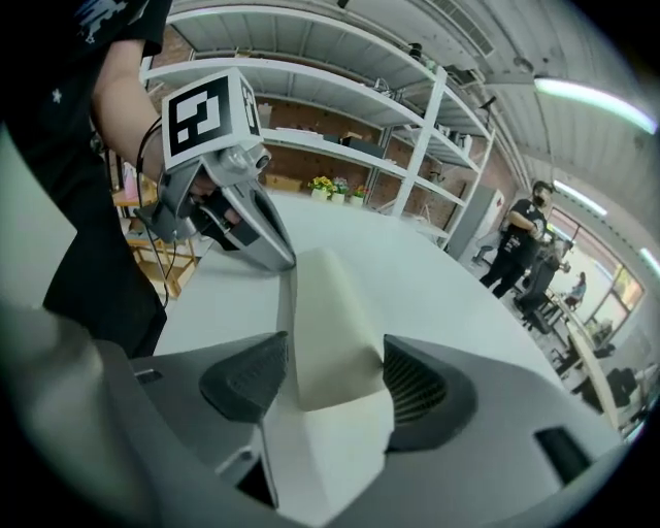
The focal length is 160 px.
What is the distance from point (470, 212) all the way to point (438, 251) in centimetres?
243.1

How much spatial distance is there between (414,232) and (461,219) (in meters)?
2.403

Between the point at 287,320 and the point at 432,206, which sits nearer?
the point at 287,320

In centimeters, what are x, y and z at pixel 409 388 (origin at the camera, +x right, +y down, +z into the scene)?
(4.2, 6.8, 6.5)

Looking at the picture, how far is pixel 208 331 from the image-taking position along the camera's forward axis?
0.101 metres

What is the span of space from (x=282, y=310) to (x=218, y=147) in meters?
0.142

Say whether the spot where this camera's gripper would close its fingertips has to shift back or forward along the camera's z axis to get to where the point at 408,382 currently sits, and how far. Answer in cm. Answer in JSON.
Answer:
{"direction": "back", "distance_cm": 3.9}

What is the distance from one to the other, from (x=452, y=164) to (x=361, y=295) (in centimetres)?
229.6

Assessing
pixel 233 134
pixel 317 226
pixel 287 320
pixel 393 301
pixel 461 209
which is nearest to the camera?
pixel 233 134

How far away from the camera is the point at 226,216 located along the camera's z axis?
0.373ft

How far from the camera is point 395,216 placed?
48.20 inches

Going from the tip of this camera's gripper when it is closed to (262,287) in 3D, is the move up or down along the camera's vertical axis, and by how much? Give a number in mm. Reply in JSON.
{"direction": "up", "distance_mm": 26}

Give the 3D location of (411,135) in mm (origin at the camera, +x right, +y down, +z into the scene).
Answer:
(648, -1034, 980)

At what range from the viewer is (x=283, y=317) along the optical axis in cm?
13.4

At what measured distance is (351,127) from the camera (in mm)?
1240

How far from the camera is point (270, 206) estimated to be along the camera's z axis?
0.171 metres

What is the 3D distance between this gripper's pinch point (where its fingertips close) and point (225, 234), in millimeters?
116

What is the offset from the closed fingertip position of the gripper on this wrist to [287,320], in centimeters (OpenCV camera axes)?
(-3.4, 0.0, 2.6)

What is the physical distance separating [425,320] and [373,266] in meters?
0.115

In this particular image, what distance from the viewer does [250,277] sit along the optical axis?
0.527 feet

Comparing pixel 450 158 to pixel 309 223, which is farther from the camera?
pixel 450 158

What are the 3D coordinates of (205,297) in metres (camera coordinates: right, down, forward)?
(-0.122, 0.034, 0.124)

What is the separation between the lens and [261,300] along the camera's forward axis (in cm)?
14.2

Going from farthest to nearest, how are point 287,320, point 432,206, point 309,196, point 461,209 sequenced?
1. point 432,206
2. point 461,209
3. point 309,196
4. point 287,320

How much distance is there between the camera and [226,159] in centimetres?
9.3

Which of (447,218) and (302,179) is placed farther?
(447,218)

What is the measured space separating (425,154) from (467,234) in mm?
1397
